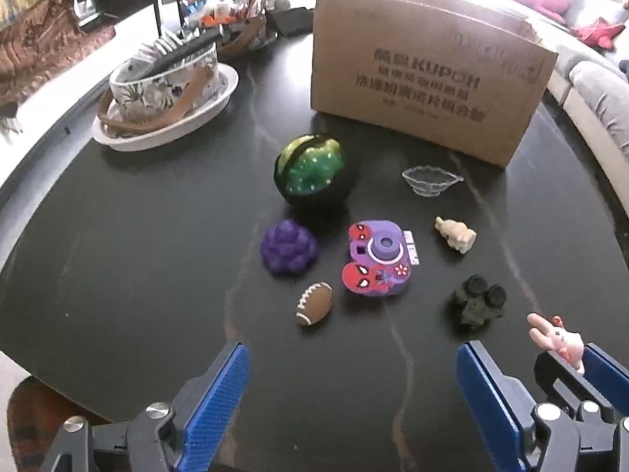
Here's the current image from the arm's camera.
**Question:** To crop this photo so the purple grape toy is cut out but the beige figurine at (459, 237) stays in, which side should be trimmed: right or left? Return JSON.
**Answer:** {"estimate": "left"}

**Question:** In pixel coordinates, is x of the purple grape toy minus x of the beige figurine positive or negative? Return JSON.
**Answer:** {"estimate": "negative"}

